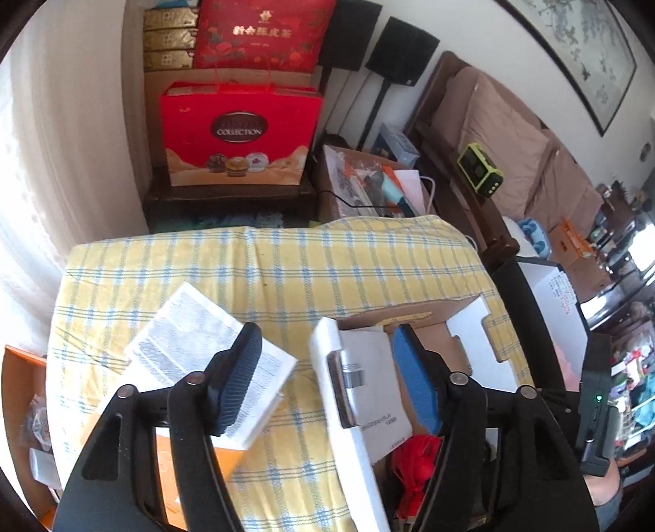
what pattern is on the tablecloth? yellow and blue plaid
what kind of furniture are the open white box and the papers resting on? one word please table
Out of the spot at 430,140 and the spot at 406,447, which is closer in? the spot at 406,447
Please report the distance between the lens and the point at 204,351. 0.147 meters
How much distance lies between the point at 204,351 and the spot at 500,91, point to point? 1.185 meters
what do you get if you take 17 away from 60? 60 minus 17 is 43.
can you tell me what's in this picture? a cluttered room seen past black gripper parts, with an open box and printed papers on a cloth-covered table, red gift packaging and black speakers behind it, and a brown sofa off to the right.
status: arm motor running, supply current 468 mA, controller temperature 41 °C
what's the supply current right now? the supply current is 468 mA.
